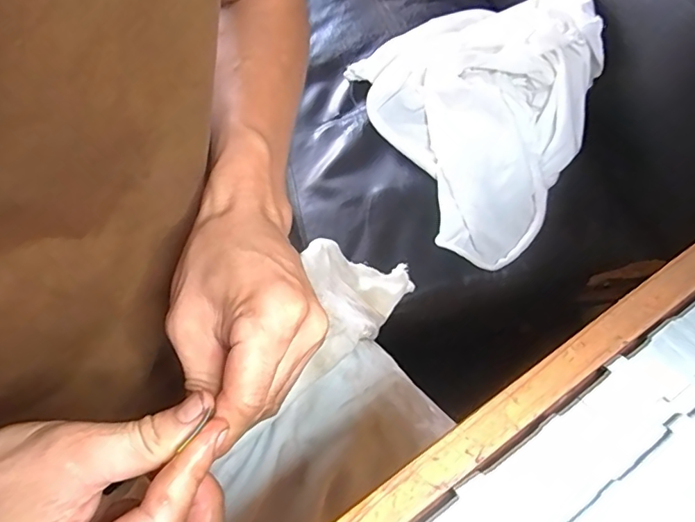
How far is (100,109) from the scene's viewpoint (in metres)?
0.238

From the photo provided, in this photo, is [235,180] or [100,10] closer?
[100,10]

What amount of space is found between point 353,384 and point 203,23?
11.94 inches

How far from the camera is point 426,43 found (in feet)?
2.740

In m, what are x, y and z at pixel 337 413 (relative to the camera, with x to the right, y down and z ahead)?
(-0.009, 0.129, 0.435)

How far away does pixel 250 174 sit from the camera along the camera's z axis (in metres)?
0.294

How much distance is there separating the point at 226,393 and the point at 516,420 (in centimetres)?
12.6

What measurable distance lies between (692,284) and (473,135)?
0.569 metres

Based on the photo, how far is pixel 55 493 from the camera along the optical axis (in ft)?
0.636

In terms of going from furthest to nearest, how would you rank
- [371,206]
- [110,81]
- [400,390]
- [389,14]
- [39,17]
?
[389,14]
[371,206]
[400,390]
[110,81]
[39,17]

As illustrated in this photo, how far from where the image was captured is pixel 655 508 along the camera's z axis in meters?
0.166

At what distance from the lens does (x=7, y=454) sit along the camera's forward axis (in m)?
0.196

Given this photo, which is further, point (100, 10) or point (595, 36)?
point (595, 36)

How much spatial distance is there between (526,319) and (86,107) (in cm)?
59.0

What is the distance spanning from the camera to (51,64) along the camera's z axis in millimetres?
210

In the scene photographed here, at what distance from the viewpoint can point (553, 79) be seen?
75.1 centimetres

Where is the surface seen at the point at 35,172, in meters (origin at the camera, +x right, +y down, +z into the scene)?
(-0.143, -0.041, 0.232)

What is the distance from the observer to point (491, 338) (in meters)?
0.681

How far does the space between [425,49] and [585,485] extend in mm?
766

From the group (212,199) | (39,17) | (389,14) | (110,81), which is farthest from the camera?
(389,14)

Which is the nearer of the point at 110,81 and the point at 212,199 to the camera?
the point at 110,81

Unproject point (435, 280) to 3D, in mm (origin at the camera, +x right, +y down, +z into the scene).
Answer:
(116, 26, 686)

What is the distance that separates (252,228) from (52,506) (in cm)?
14.9
